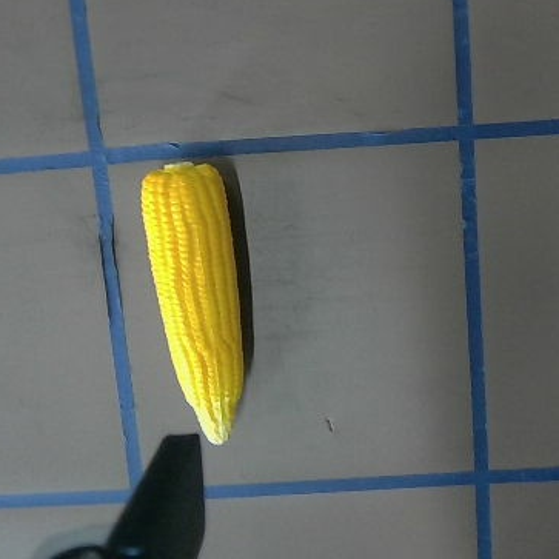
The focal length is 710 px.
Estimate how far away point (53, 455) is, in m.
0.499
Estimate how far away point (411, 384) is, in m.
0.487
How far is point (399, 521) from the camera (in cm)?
50.2
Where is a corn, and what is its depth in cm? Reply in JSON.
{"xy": [185, 204], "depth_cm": 42.4}
